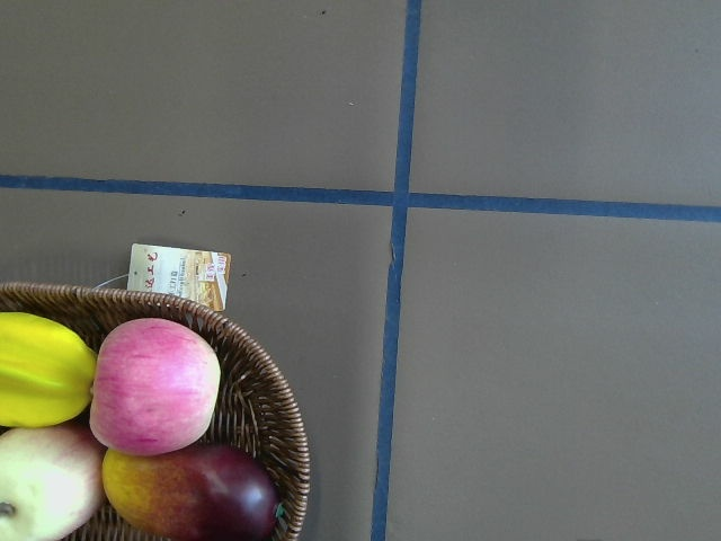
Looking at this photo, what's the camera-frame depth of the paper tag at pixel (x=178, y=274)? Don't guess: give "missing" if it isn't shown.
Looks like 37 centimetres.

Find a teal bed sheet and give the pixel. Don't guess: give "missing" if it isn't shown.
missing

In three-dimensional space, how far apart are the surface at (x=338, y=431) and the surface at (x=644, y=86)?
31 centimetres

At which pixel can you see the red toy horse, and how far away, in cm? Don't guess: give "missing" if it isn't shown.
missing

